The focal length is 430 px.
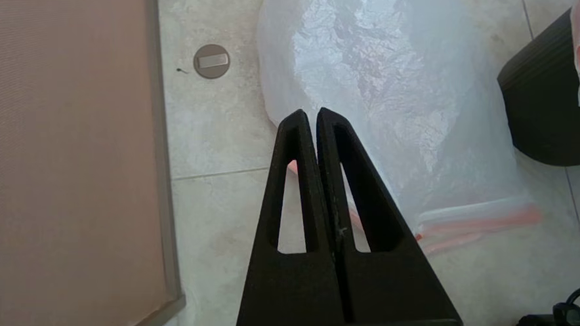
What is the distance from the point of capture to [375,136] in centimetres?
53.9

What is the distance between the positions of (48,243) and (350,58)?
38.4 cm

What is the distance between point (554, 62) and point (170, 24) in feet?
1.82

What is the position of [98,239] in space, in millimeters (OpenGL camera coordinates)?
(-180, -71, -398)

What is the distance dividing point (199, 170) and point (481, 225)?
428 mm

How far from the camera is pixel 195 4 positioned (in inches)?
27.79

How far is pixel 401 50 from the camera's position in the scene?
54.5 cm

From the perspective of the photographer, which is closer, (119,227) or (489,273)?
(119,227)

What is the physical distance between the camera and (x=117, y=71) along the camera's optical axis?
489 millimetres

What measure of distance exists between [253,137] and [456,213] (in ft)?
1.05

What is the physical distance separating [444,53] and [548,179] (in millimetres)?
281

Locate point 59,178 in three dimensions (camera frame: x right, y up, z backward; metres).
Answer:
(-0.192, -0.013, -0.351)

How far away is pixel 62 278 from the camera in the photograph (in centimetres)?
33.9

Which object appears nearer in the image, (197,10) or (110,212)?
(110,212)

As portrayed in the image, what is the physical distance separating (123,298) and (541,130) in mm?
580

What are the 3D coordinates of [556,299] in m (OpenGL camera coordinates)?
(0.390, -0.200, -0.650)

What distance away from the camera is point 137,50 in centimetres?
57.0

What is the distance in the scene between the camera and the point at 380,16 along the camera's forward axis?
1.777ft

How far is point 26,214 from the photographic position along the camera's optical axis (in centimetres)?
30.7

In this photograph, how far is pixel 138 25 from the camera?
1.929 feet
